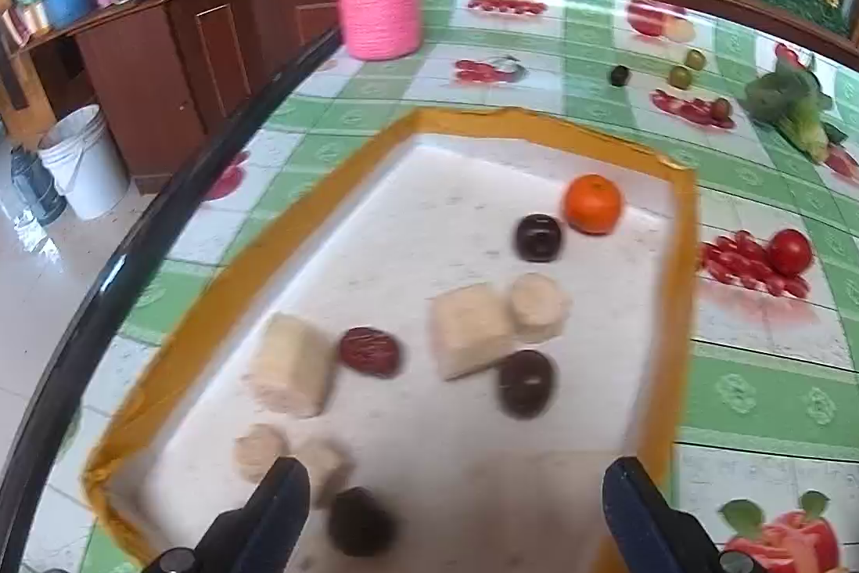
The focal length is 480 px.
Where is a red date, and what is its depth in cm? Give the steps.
Pixel: (370, 351)
Edge pixels: (338, 341), (403, 363)
Apparent size = sqrt((403 - 338)^2 + (363 - 341)^2) = 69 px
Physical size ≈ 3.0 cm
Depth = focal length * physical size / apparent size = 480 * 3.0 / 69 = 20.9 cm
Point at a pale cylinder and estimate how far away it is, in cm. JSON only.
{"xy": [290, 365], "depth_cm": 18.2}
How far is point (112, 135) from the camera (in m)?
1.302
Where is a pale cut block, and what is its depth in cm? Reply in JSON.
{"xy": [472, 329], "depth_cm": 19.3}
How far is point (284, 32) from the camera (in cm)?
112.9
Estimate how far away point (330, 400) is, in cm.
20.4
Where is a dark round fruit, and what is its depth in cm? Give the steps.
Pixel: (538, 238)
Edge pixels: (513, 237), (563, 237)
Apparent size = 563 - 513 = 50 px
Physical size ≈ 2.6 cm
Depth = focal length * physical size / apparent size = 480 * 2.6 / 50 = 25.0 cm
